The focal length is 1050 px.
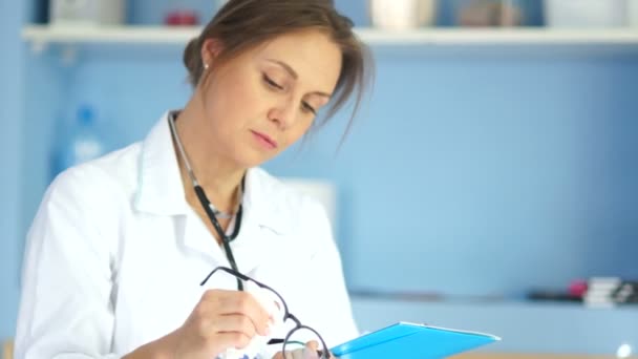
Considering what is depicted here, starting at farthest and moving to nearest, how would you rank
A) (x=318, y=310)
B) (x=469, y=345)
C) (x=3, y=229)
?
1. (x=3, y=229)
2. (x=318, y=310)
3. (x=469, y=345)

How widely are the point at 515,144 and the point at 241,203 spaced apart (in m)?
1.32

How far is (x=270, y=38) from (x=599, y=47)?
1.34 meters

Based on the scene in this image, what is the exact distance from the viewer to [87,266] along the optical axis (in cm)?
145

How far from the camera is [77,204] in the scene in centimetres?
150

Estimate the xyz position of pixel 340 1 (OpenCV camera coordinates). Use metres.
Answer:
(0.06, -0.49, 2.90)

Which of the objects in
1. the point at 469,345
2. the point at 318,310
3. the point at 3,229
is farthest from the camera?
the point at 3,229

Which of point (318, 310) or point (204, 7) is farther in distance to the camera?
point (204, 7)

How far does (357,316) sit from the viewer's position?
265cm

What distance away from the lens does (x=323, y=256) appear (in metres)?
1.81

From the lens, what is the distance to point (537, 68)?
9.43 feet

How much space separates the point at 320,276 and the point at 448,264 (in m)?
1.16

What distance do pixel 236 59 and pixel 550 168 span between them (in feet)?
4.82

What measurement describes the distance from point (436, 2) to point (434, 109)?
294 mm

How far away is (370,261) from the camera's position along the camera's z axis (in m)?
2.91

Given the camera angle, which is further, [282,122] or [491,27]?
[491,27]

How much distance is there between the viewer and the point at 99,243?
149cm

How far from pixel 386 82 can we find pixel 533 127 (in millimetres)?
421

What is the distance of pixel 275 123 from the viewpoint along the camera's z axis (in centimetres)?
161

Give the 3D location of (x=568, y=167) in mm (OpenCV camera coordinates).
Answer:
(679, -33, 2859)

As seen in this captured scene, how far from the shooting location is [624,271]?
284 cm

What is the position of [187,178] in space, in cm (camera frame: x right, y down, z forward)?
(-21, 0, 168)
